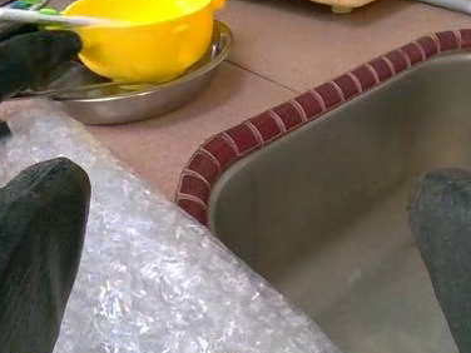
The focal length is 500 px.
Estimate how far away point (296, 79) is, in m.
0.364
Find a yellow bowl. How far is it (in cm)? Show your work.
Location: (167, 33)
Edges: (82, 39), (211, 27)
Size in the image = √((211 − 82)² + (39 − 27)²) = 130 px
Physical size ≈ 8.7 cm
Depth = focal length × physical size / size in the image = 500 × 8.7 / 130 = 33.5 cm
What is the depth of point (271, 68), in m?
0.382
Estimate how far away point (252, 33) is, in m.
0.443
